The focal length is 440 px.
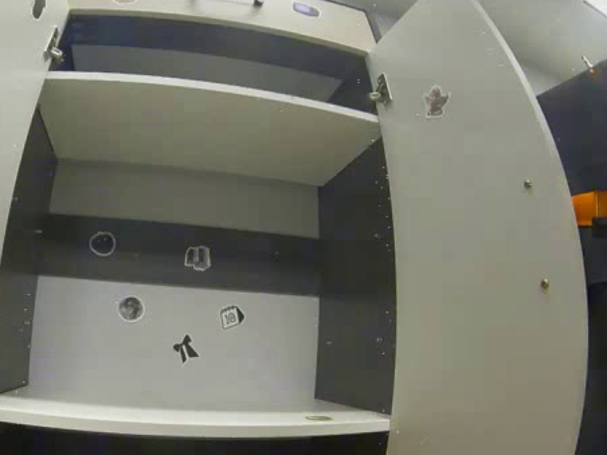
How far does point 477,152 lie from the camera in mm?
408

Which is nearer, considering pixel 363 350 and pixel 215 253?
pixel 363 350

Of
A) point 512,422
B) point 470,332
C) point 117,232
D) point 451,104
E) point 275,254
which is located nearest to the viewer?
point 512,422

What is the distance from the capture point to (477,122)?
0.410 m

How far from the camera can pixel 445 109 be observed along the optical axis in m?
0.458

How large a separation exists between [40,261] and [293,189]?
1.445 ft

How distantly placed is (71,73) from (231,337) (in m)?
0.490

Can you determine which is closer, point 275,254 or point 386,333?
point 386,333

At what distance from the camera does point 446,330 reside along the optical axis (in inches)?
16.10

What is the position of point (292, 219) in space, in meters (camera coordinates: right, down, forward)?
(-0.019, -0.016, 0.750)

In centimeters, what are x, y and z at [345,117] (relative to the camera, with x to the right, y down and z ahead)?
(6.2, -16.7, 56.6)

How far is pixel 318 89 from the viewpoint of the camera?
72.0cm

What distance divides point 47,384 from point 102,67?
0.574m

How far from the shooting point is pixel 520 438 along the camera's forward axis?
284 mm

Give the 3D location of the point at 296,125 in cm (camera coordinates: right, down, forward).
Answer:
(-0.4, -15.9, 58.4)

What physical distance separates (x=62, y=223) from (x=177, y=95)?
0.292 metres

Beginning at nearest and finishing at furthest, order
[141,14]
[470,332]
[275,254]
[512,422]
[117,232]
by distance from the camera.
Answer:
[512,422]
[470,332]
[141,14]
[117,232]
[275,254]

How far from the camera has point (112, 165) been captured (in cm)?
64.8

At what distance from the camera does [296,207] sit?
760 millimetres

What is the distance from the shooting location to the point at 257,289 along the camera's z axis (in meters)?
0.686

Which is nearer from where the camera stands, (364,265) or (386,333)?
(386,333)

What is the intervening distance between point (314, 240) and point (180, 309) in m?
0.267

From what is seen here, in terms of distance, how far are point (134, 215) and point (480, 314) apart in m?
0.515
